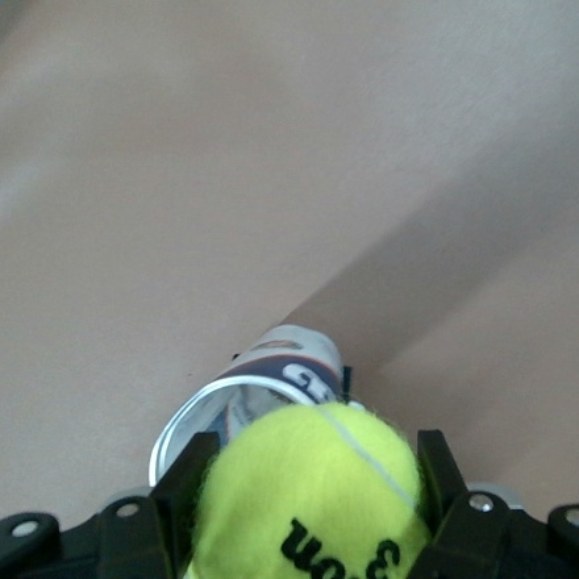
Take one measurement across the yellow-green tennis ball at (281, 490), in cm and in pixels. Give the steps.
Physical span: about 5.5 cm
Endpoints: (203, 490), (420, 490)
Span in the image = 420 - 203 = 217 px
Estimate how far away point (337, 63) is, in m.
0.393
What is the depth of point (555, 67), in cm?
38.9
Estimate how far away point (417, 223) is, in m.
0.399
